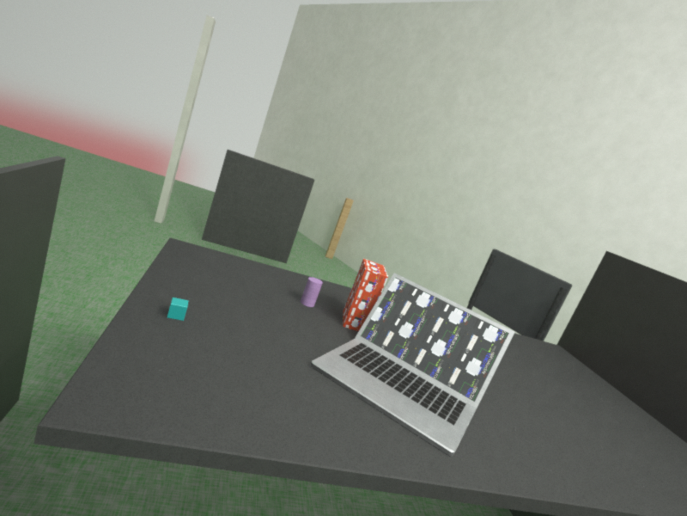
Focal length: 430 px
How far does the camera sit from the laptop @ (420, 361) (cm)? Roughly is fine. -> The laptop @ (420, 361) is at a depth of 97 cm.
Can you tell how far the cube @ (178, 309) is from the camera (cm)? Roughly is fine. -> The distance from the camera to the cube @ (178, 309) is 83 cm.
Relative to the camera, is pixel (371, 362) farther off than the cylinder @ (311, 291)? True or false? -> False.
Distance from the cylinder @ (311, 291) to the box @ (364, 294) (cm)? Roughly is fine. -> In the real scene, the box @ (364, 294) and the cylinder @ (311, 291) are separated by 15 cm, point to point.
